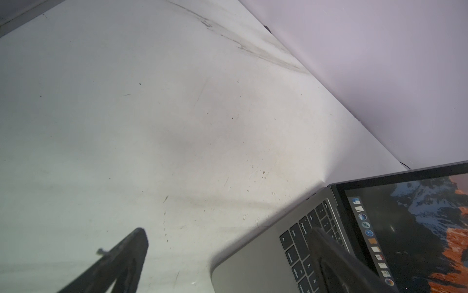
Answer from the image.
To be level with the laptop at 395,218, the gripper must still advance 3.5 inches.
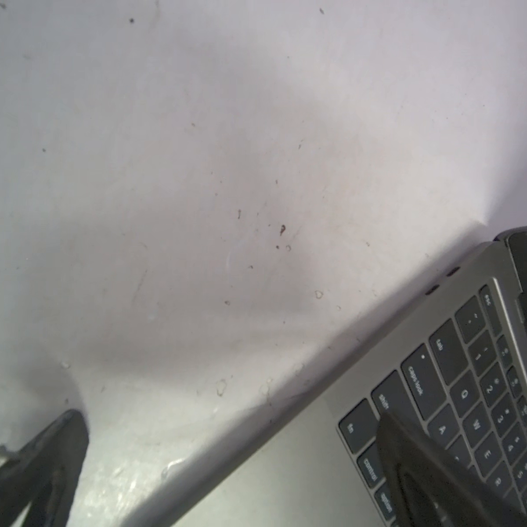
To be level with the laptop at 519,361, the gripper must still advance 2.1 inches.
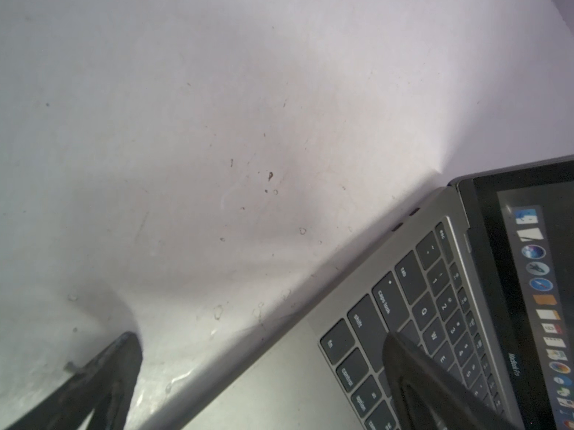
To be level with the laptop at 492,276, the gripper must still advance 2.5 inches.
